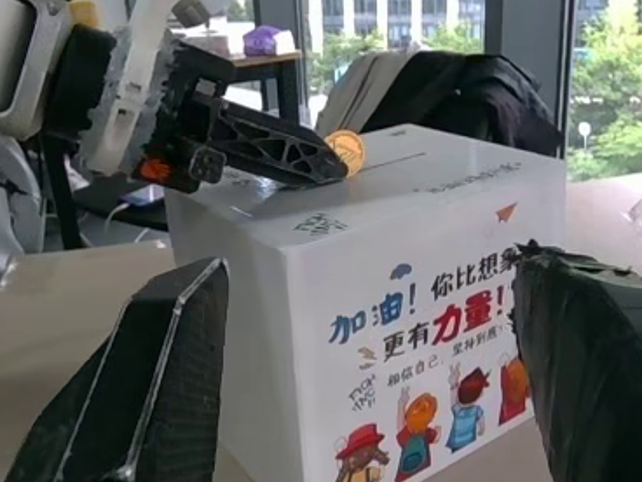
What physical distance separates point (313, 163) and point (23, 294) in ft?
1.191

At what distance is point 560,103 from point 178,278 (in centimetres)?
110.5

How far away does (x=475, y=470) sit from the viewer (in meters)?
0.342

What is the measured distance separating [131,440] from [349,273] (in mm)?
216

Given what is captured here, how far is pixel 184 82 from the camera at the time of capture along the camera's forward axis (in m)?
0.270

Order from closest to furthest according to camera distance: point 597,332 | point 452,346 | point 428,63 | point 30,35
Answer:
point 597,332, point 30,35, point 452,346, point 428,63

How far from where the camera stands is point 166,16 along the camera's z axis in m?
0.265

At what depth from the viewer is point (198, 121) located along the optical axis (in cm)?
27.8

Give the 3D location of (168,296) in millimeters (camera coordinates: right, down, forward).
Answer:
(-18, 6, 81)

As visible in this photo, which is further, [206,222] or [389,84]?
[389,84]

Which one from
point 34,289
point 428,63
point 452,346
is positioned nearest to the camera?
point 452,346

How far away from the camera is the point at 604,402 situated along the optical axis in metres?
0.073

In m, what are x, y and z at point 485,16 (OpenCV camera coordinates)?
(0.256, -0.353, 1.078)

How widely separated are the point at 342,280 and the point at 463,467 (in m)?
0.134

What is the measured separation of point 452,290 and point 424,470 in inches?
3.64

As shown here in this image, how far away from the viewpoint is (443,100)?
36.83 inches

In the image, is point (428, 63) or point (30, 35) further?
point (428, 63)

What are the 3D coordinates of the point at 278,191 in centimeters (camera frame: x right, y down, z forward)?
(-2.1, -2.4, 32.1)

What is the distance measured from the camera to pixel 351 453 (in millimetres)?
306

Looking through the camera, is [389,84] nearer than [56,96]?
No

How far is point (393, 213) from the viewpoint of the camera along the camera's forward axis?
0.930 ft

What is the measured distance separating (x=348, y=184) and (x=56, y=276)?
0.375 m

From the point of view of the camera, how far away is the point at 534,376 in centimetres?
9.5
